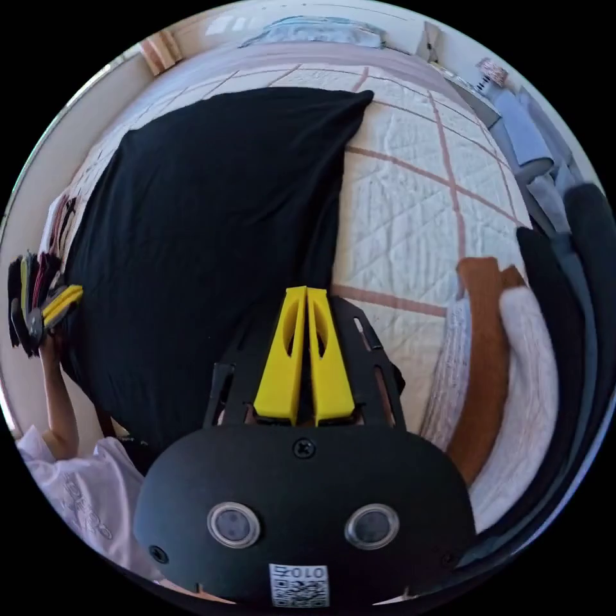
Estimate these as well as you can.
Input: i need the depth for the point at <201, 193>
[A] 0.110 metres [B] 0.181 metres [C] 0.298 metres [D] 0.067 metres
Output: B
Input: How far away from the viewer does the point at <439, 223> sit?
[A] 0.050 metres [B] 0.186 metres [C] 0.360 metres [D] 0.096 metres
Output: B
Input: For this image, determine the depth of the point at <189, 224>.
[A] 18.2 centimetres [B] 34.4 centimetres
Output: A
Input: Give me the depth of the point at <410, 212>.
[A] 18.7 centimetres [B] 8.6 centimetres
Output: A
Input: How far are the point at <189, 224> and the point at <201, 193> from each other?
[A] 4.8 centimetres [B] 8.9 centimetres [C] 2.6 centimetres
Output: A
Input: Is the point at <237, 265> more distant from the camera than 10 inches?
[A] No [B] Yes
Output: A
